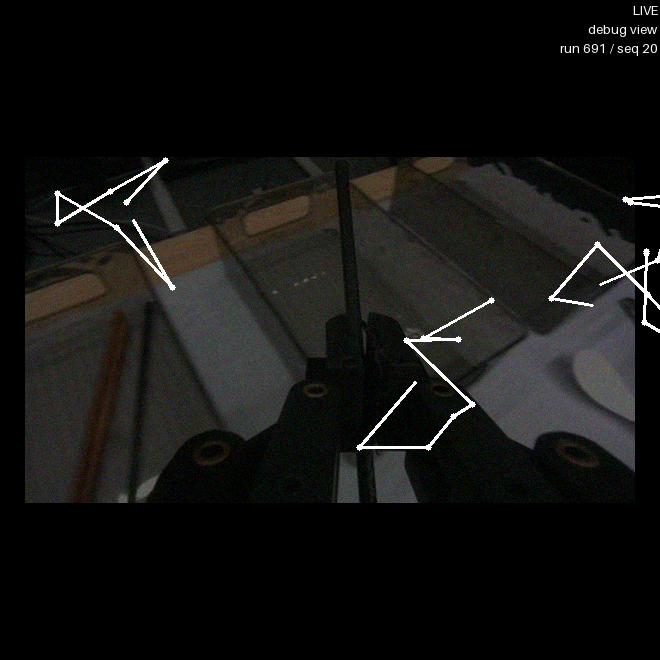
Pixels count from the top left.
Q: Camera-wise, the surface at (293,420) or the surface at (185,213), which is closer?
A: The surface at (293,420).
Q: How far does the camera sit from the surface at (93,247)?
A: 127.5 cm.
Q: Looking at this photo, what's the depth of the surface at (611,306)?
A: 35.2 cm.
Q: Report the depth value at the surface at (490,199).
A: 46.1 cm.
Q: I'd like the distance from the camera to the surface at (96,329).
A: 30.2 cm.
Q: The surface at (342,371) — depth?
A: 7.7 cm.
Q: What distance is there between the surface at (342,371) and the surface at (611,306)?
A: 42.0 cm.
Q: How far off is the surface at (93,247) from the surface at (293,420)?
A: 159.3 cm.
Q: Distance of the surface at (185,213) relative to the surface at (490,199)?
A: 134.3 cm.
